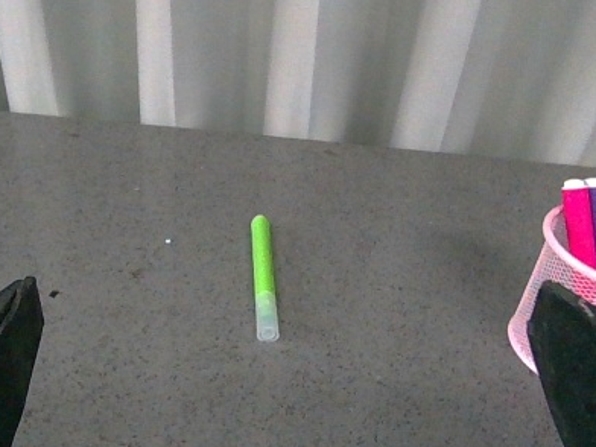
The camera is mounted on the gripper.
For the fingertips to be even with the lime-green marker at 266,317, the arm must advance 25.1 cm.
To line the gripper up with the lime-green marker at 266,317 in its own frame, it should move 2.1 cm right and 23.6 cm down.
